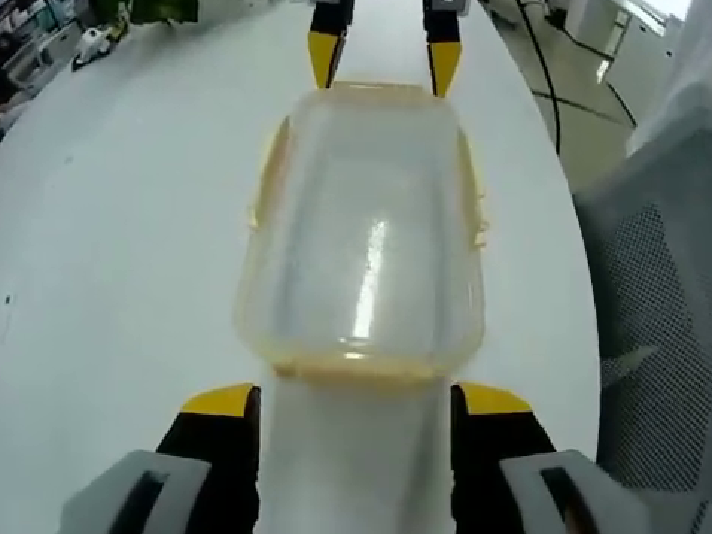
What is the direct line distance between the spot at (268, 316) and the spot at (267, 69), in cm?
~31.2 centimeters.

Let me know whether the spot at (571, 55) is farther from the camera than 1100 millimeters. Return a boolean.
True

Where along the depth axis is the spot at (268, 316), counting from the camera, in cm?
~19.9 centimeters.

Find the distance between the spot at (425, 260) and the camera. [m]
~0.213 meters.

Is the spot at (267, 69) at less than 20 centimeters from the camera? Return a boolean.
False

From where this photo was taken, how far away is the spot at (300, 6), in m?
~0.438 meters.

